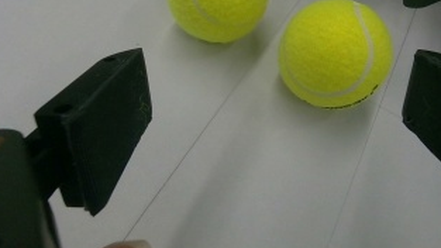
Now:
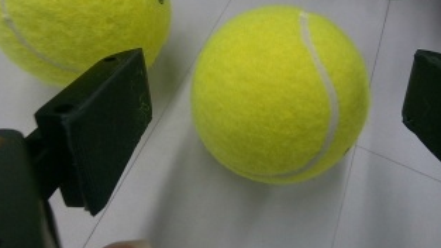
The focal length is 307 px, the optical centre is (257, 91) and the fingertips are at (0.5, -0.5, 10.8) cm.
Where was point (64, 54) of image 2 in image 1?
[215, 11]
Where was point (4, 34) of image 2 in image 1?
out of view
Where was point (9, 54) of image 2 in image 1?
[180, 9]
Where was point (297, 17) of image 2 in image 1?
[352, 4]
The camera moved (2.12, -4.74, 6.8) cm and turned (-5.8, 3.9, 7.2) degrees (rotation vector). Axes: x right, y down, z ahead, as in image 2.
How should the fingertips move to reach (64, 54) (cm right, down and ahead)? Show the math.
Same point in image 1: (215, 11)
Lens distortion: small
Without the rotation = (215, 11) rotated by (5.8, -3.9, -7.2) degrees = (180, -17)
Disparity in x = 180 - 64 = 116 px
Pixels from centre = 180 - 257 = -77 px
Depth = (focal length * move right - pixels from centre * move ahead) / disparity = (307 * 2.12 - (-77) * 6.8) / 116 = (650.84 - (-523.6)) / 116 = 1174.44 / 116 = 10.1 cm
Right of the camera = (x - centre x) * depth / focal length = (64 - 257) * 10.1 / 307 = -6.3 cm
Down from the camera = (y - centre y) * depth / focal length = (54 - 91) * 10.1 / 307 = -1.2 cm
From the fingertips = (right, down, depth) - fingertips = (-6.3, -1.2, 10.1) - (0.5, -0.5, 10.8) = (-6.8, -0.7, -0.7) cm
Would the fingertips close on that exact spot? no
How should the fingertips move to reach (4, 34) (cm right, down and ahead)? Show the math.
Same point in image 1: out of view, so can't triangulate
Depth ~ 9.9 cm
Right of the camera ~ -8.3 cm
Down from the camera ~ -1.9 cm
From the fingertips = (right, down, depth) - fingertips = (-8.3, -1.9, 9.9) - (0.5, -0.5, 10.8) = (-8.8, -1.4, -0.9) cm
Would the fingertips close on that exact spot? no
